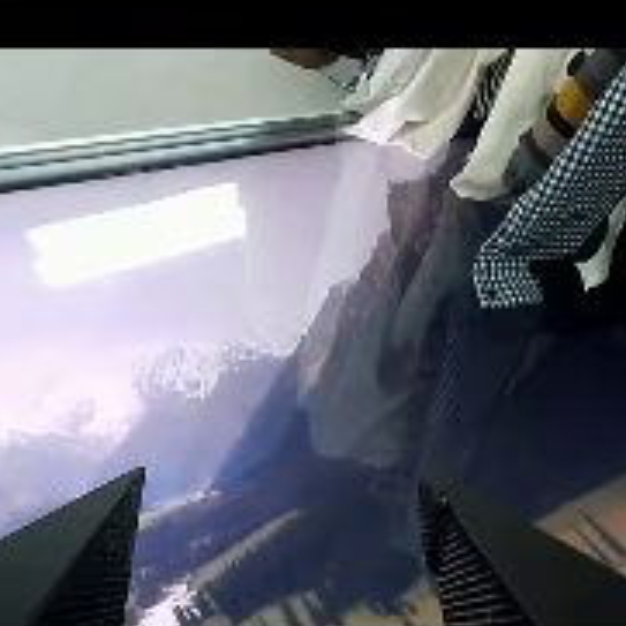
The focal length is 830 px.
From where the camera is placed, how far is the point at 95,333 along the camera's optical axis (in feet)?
2.32

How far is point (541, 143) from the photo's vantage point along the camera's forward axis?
2.898 feet

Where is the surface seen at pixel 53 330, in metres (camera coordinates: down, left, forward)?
(0.015, 0.221, 0.696)

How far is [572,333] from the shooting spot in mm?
917

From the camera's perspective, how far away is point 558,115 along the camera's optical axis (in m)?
0.86

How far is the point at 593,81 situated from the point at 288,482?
498 millimetres

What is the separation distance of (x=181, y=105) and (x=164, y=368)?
1.628ft

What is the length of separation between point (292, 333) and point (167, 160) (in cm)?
28.2

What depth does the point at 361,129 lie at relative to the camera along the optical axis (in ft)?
3.66

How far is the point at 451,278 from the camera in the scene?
36.54 inches

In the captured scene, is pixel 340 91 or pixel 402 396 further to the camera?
pixel 340 91

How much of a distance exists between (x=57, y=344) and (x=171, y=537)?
0.20 metres

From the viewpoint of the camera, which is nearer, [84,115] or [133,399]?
[133,399]

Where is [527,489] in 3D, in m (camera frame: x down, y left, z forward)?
(0.152, -0.184, 0.715)

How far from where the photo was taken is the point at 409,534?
2.101 ft

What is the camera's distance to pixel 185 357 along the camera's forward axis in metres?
0.72

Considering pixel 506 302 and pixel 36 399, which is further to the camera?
pixel 506 302

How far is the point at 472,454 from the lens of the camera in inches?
28.70

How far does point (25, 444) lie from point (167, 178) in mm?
406

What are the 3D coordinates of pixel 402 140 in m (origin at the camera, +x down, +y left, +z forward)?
(-0.230, -0.119, 1.125)

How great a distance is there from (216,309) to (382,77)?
1.516 ft
